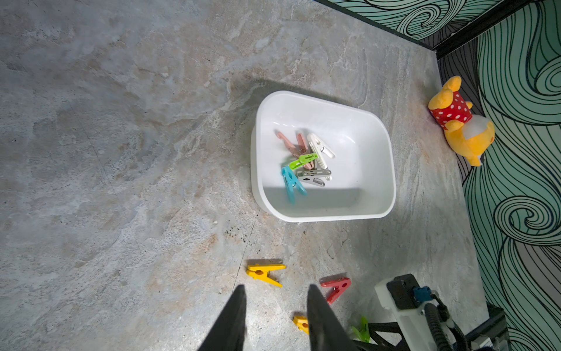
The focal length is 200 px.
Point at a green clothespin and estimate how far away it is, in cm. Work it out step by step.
Position in the image: (304, 158)
Edge pixels: (290, 167), (315, 153)
Size in pixels = √((315 - 290)² + (167 - 153)²) = 29 px
Actual size ≈ 4.8 cm
Distance = focal length · actual size / size in pixels = 200 · 4.8 / 29 = 33.1 cm
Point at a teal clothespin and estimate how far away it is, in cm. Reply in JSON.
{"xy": [291, 180], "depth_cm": 31.2}
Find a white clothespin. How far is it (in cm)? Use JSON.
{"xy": [318, 146], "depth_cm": 32.7}
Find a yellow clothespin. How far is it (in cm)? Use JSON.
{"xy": [258, 271], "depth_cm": 27.5}
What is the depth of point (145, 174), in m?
0.242
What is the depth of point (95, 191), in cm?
22.0
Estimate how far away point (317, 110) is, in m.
0.310
